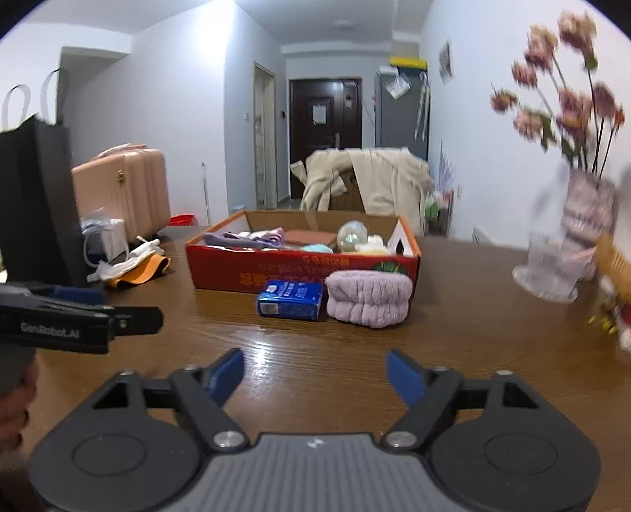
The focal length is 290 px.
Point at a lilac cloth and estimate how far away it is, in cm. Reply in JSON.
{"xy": [373, 299], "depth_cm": 32.0}
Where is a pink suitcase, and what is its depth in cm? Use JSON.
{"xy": [123, 180], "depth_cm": 53.7}
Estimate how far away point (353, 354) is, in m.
0.295
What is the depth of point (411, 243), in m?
0.402
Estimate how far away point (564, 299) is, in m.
0.379
